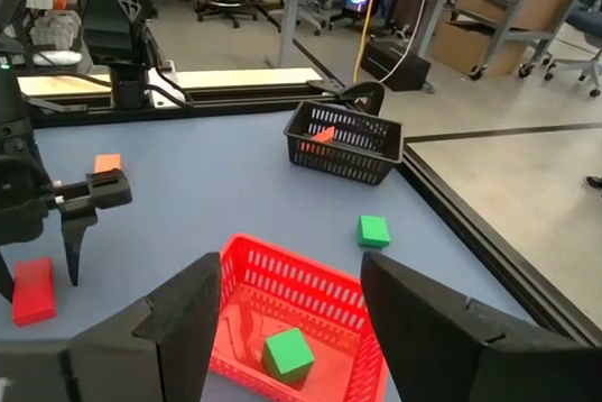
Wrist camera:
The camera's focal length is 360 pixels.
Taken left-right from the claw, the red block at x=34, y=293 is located 8 in left.
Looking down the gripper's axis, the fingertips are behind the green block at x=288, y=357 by 5 in.
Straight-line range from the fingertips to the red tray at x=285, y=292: 9 in.
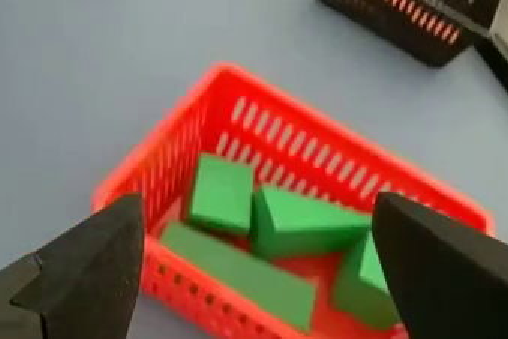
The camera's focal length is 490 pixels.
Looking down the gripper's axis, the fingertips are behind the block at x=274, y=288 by 3 in.
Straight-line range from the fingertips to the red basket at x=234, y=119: 6 in.
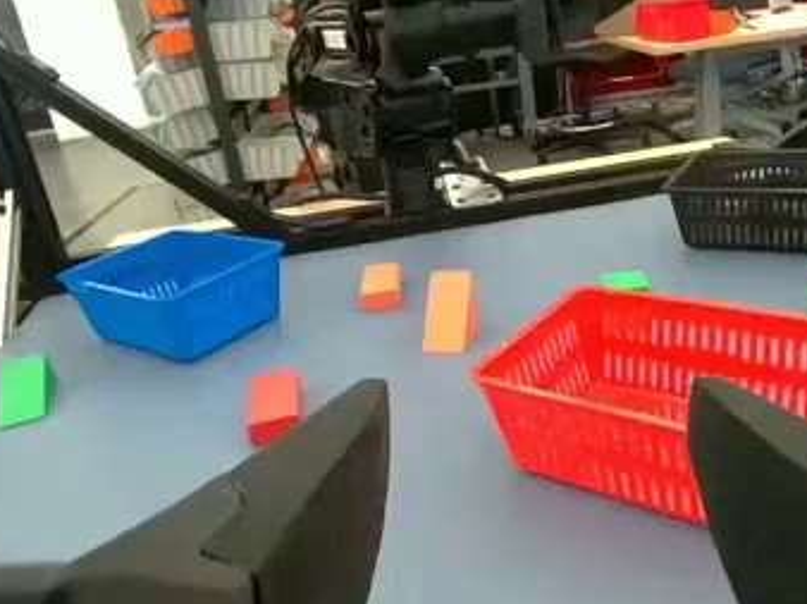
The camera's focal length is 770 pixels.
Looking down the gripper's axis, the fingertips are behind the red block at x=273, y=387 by 12 in.
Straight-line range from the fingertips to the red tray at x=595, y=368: 13 in.
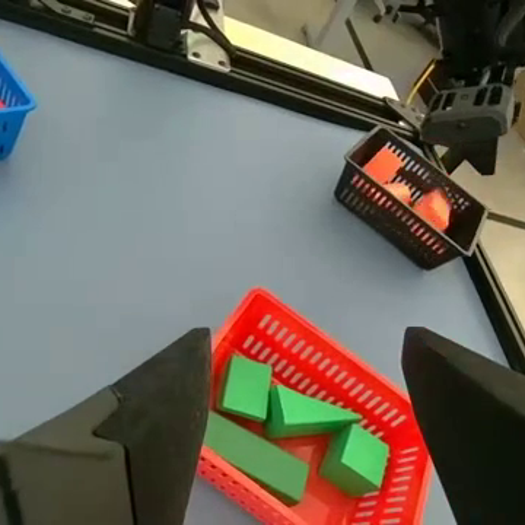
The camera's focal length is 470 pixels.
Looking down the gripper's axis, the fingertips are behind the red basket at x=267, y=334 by 7 in.
